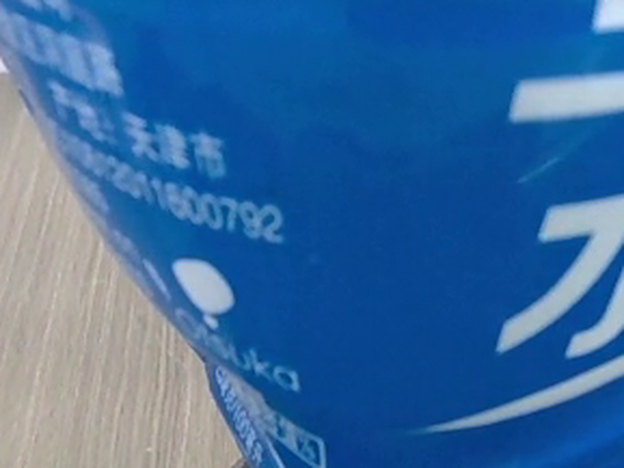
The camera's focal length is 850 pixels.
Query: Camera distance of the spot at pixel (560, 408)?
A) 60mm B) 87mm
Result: A)
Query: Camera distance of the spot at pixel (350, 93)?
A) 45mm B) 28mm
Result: A)
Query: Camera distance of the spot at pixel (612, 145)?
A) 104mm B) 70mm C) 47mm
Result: C)
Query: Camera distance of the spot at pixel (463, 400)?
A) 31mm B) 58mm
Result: B)
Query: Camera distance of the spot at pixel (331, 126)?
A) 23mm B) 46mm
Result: B)
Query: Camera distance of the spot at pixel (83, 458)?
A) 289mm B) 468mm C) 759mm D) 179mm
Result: B)
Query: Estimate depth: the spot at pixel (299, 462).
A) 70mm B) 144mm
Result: A)
